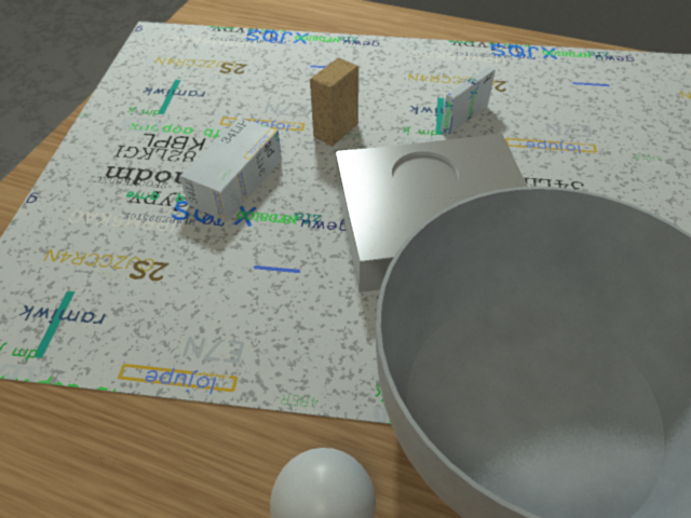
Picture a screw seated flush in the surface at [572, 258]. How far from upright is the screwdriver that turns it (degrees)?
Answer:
around 77 degrees
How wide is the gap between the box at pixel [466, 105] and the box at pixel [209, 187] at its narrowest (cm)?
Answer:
around 15.0 centimeters
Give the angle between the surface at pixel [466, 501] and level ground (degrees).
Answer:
around 87 degrees
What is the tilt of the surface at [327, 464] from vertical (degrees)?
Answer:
around 63 degrees
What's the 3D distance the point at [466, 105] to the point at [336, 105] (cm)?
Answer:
around 12.2 centimeters
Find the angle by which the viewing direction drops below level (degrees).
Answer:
around 51 degrees
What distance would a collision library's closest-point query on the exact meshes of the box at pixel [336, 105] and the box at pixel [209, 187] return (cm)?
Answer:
around 4.1 centimeters
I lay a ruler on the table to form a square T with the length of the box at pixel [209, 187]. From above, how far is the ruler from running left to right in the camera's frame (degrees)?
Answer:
around 29 degrees
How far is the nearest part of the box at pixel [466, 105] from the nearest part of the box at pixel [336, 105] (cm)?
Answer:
around 7.7 centimeters
